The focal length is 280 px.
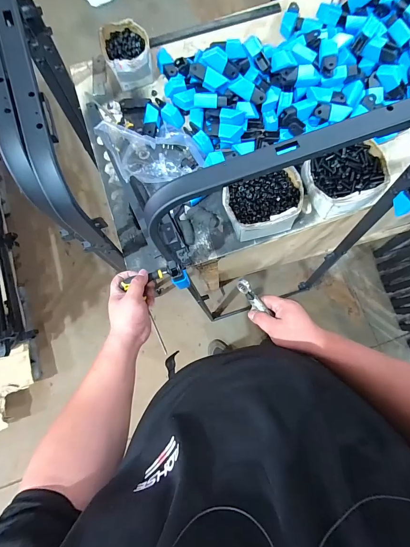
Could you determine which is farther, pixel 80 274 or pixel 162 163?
pixel 80 274

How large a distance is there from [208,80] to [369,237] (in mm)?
1092

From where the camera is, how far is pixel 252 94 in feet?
2.08

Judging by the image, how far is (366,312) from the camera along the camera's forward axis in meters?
1.34

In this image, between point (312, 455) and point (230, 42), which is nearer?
point (312, 455)

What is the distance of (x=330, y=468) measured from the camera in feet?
0.69

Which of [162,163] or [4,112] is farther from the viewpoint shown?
[162,163]

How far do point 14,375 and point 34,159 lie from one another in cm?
126.7

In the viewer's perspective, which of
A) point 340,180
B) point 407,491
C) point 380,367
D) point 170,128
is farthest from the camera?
point 170,128

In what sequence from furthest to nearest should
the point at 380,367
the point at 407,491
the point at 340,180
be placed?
the point at 340,180, the point at 380,367, the point at 407,491

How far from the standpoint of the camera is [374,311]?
133.3cm

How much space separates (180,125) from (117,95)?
0.19m

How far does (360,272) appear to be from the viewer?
1.37 meters

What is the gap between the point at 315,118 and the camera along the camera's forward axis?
654 mm

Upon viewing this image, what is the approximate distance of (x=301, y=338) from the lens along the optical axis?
43.4 centimetres

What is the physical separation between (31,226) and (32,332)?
0.59 metres

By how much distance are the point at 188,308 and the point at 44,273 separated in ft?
2.65

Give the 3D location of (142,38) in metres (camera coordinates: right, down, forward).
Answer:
(-0.156, -0.590, 0.698)

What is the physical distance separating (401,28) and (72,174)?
1.50 metres

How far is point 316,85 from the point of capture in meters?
0.64

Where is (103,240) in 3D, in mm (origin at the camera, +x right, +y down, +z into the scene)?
(-193, -62, 530)

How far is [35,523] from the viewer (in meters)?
0.27

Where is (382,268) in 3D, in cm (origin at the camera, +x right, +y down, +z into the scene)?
(86.7, -2.5, 134.8)
